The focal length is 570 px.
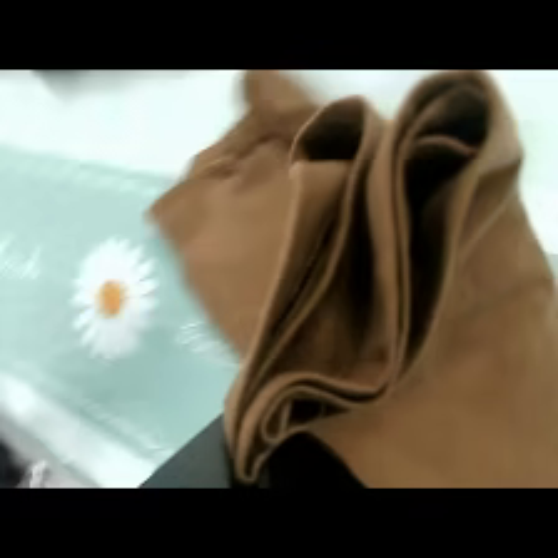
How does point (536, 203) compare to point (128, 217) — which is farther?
point (128, 217)

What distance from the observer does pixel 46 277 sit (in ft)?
2.080

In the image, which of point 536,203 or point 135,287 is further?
point 135,287

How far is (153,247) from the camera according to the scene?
53.7cm

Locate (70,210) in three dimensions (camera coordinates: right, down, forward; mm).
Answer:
(-183, -106, 609)

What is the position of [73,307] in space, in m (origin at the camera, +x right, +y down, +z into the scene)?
(-0.179, -0.003, 0.604)

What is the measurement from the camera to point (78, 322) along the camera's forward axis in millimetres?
600

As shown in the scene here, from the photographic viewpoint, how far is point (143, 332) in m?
0.544

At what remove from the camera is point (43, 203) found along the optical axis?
0.638m

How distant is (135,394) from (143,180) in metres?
0.206

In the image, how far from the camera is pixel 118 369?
0.563 metres

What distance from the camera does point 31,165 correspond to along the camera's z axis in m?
0.655

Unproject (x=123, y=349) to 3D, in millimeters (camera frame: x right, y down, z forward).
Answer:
(-117, 39, 560)

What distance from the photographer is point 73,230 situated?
1.987 feet

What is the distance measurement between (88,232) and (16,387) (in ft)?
0.688

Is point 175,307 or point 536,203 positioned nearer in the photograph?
point 536,203

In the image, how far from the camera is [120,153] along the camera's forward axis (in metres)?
0.565

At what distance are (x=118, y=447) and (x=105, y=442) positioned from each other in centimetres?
1.8

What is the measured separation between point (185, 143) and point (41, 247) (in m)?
0.229

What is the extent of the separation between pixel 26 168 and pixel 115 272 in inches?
7.88

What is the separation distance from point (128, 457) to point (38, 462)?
0.142 metres
